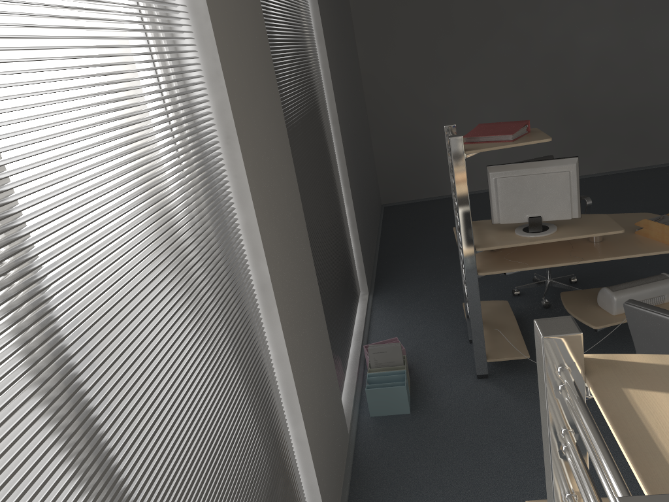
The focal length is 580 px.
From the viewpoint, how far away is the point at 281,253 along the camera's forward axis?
2.40 meters

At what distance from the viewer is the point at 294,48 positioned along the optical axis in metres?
3.63

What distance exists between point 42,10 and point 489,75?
6826 millimetres

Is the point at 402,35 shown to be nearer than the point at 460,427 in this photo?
No

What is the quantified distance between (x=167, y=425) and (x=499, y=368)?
2.86 m

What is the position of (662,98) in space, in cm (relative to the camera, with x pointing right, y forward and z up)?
(411, 725, 191)

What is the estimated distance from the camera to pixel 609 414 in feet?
3.17

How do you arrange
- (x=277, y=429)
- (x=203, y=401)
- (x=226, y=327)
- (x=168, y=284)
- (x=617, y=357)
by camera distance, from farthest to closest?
(x=277, y=429)
(x=226, y=327)
(x=203, y=401)
(x=168, y=284)
(x=617, y=357)

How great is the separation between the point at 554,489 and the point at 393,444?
2191mm

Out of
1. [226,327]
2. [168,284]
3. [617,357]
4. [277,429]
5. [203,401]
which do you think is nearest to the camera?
[617,357]

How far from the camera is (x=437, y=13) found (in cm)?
721

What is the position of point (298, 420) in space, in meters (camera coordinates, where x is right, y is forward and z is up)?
(-0.15, 2.39, -0.70)

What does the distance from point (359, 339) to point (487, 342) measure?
3.28 feet

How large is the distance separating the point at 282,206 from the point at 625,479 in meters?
2.05

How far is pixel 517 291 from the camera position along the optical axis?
4.72m

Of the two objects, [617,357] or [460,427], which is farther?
[460,427]

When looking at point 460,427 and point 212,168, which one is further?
point 460,427

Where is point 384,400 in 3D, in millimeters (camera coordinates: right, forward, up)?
(302, 3504, -903)

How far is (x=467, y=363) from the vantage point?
12.9 feet

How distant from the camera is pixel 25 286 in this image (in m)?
0.97

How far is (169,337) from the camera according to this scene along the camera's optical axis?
1454 millimetres

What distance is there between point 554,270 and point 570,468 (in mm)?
4199

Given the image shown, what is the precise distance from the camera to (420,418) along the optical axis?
11.3 ft
